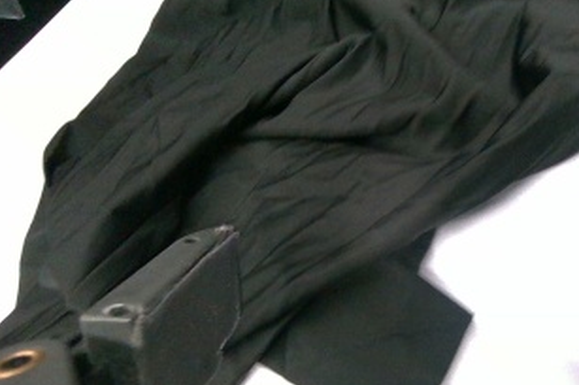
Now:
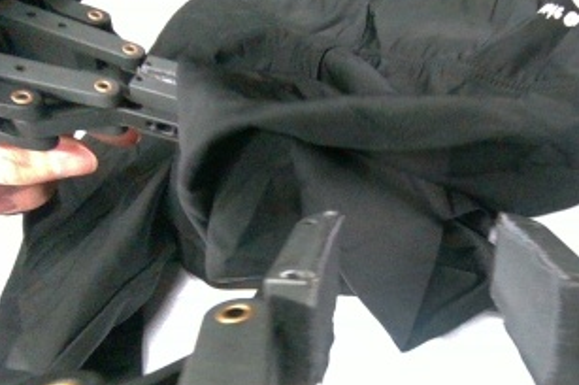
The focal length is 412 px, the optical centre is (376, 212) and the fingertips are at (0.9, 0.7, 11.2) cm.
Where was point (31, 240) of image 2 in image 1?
[53, 181]
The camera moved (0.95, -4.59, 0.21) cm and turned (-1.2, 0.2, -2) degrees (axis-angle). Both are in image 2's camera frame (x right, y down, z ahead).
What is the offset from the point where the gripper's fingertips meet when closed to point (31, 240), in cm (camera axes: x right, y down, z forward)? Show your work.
Match in image 1: (53, 181)
Lens distortion: small
With the camera's turn undone = (53, 181) rotated by (1.2, -0.2, 2) degrees = (51, 161)
Disparity in y = 161 − 240 = -79 px
Pixels from centre = 161 − 212 = -51 px
Depth = (focal length × move down − pixels from centre × move ahead) / disparity = (412 × (-4.59) − (-51) × 0.21) / (-79) = (-1891.08 − (-10.71)) / (-79) = -1880.37 / (-79) = 23.8 cm
Right of the camera ≈ -20.2 cm
Down from the camera ≈ 1.6 cm
Offset = (right, down, depth) − fingertips = (-20.2, 1.6, 23.8) − (0.9, 0.7, 11.2) = (-21.1, 0.9, 12.6) cm
Would the fingertips close on that exact spot? no
